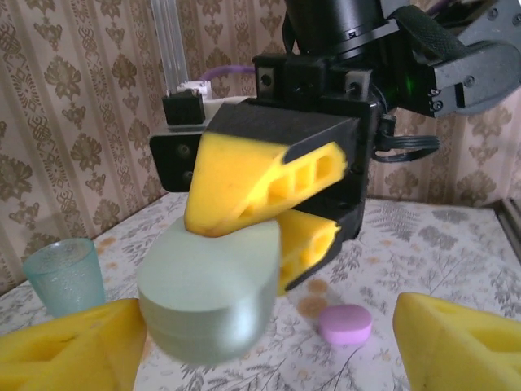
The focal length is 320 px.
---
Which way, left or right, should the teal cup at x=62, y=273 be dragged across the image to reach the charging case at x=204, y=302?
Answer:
Right
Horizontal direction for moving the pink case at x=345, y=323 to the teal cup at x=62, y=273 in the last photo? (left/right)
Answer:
Left
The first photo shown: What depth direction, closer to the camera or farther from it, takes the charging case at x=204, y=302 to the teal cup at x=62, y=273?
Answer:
Farther
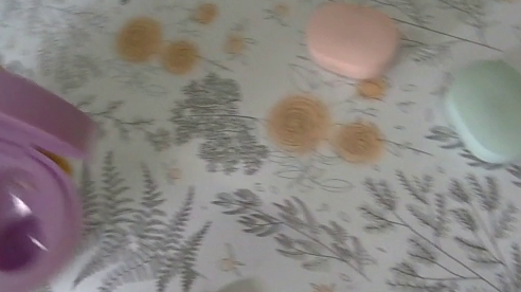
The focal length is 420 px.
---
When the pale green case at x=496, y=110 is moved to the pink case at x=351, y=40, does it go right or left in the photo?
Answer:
Left
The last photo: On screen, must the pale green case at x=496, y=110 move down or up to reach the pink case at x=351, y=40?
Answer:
Up
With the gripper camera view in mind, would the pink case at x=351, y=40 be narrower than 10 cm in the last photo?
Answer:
Yes
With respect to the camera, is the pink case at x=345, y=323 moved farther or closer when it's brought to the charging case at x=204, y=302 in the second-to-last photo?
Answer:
Closer
